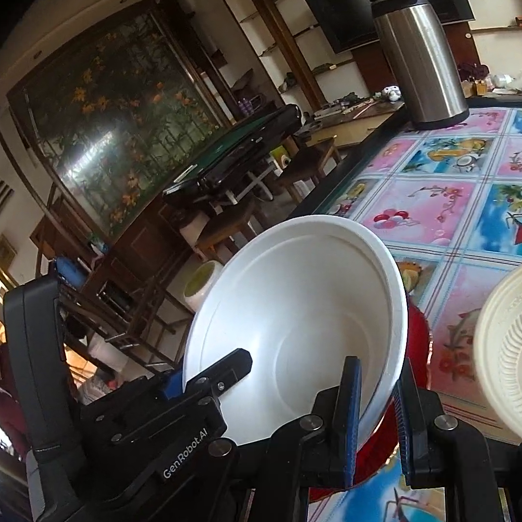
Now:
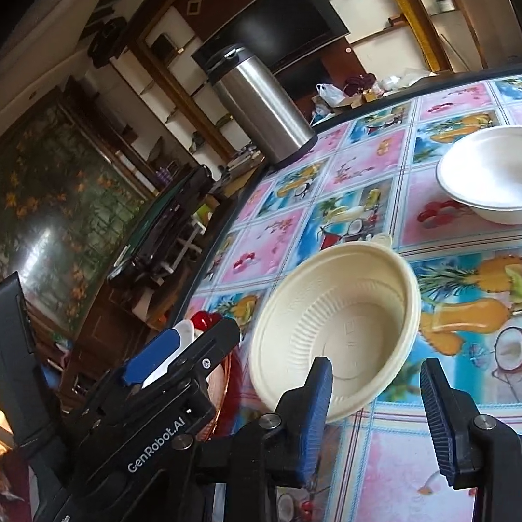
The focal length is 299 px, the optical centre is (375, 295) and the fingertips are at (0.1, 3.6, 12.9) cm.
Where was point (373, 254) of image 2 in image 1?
out of view
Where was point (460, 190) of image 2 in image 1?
out of view
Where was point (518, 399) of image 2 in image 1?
out of view
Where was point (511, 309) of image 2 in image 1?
out of view
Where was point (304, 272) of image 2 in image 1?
out of view
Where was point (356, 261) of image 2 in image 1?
out of view
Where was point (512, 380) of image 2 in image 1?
out of view
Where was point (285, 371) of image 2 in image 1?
[497, 371]
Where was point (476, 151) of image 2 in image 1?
out of view
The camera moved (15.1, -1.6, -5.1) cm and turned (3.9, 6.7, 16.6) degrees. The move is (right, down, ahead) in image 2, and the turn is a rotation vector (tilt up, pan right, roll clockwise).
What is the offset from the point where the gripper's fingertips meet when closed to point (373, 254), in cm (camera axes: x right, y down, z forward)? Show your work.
In image 1: out of view, so can't triangulate
Estimated depth ≈ 23.0 cm
Right of the camera = (x - centre x) × depth / focal length = (373 - 375) × 23.0 / 299 = -0.2 cm
Down from the camera = (y - centre y) × depth / focal length = (254 - 295) × 23.0 / 299 = -3.2 cm
From the fingertips = (right, down, depth) - fingertips = (-0.2, -3.2, 23.0) - (0.1, 3.6, 12.9) = (-0.3, -6.8, 10.1) cm
Between the fingers? no
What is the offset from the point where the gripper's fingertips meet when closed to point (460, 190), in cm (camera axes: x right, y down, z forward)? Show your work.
In image 1: out of view, so can't triangulate
Estimated depth ≈ 23.0 cm
Right of the camera ≈ 7.1 cm
Down from the camera ≈ -8.7 cm
From the fingertips = (right, down, depth) - fingertips = (7.1, -8.7, 23.0) - (0.1, 3.6, 12.9) = (7.0, -12.3, 10.1) cm
Between the fingers? no
